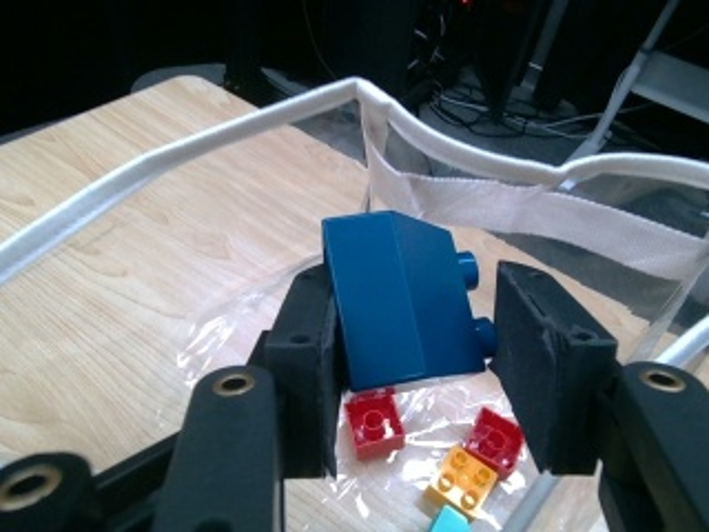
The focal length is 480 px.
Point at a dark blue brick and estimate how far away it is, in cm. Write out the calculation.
Position in the image: (399, 295)
Edge pixels: (392, 212), (425, 377)
Size in pixels = sqrt((425 - 392)^2 + (377 - 212)^2) = 168 px
Real size ≈ 3.3 cm
Depth = focal length * real size / size in pixels = 480 * 3.3 / 168 = 9.4 cm
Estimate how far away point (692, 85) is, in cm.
158.1
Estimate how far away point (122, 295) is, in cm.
35.4
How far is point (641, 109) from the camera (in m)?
1.85
